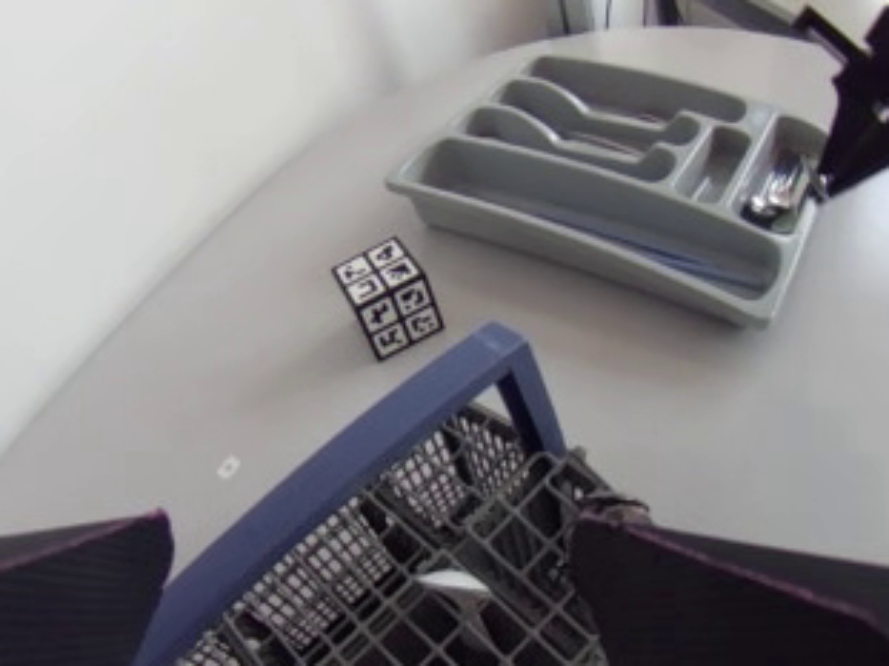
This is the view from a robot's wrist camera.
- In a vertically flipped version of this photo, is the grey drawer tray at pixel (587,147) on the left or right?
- right
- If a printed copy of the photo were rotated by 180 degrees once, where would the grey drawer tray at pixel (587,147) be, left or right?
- left
